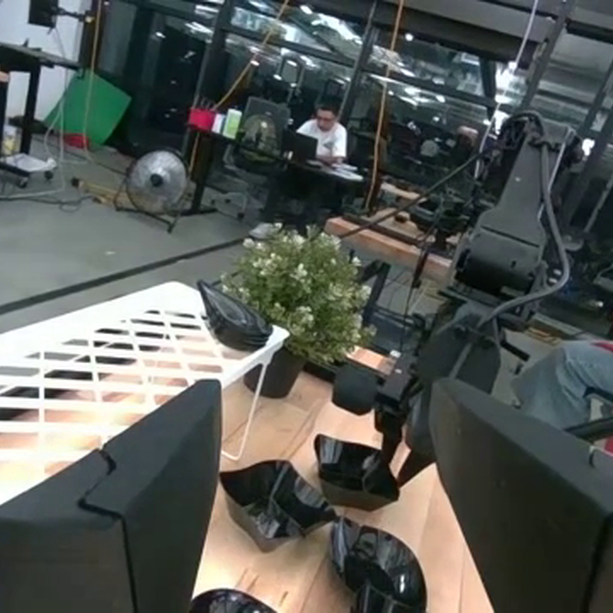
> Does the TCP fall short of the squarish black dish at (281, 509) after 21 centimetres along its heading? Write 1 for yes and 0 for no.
1
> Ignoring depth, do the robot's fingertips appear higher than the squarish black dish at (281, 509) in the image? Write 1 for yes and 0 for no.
1
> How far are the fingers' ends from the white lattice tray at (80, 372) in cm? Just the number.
31.4
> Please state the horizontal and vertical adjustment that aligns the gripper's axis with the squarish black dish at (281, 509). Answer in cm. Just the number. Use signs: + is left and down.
(1.0, 27.9)
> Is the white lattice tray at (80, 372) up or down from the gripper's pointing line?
down
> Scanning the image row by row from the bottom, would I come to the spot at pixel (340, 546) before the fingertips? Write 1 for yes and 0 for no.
1
